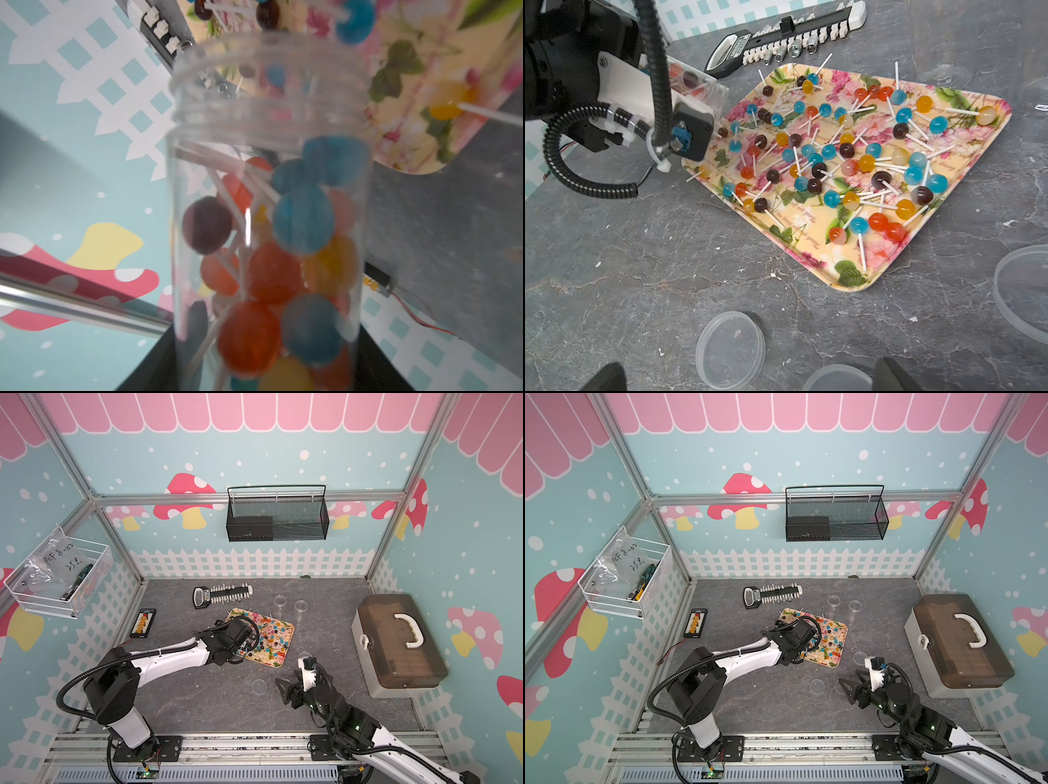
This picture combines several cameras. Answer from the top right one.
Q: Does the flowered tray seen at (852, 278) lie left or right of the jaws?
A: Right
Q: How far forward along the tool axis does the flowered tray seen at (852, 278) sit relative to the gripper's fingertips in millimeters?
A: ~129 millimetres
